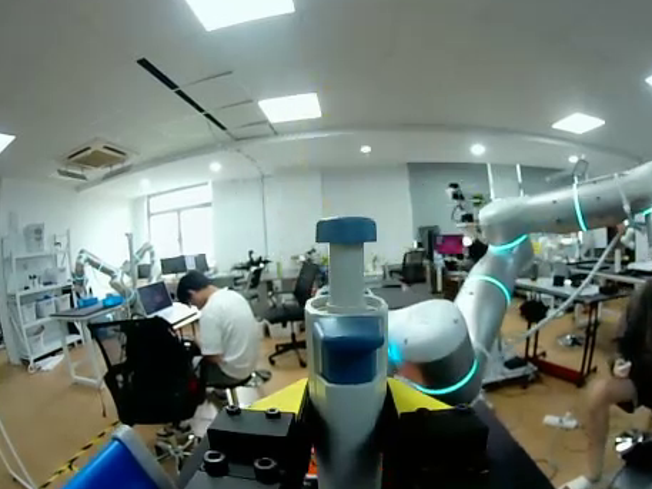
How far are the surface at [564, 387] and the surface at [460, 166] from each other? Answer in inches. 180.5 inches.
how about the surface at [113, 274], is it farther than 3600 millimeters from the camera No.
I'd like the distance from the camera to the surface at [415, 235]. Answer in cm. 529.3 centimeters.
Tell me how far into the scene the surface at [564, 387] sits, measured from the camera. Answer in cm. 156.7 centimeters.
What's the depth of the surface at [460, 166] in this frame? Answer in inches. 207.7 inches.
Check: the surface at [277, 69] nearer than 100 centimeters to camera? No.
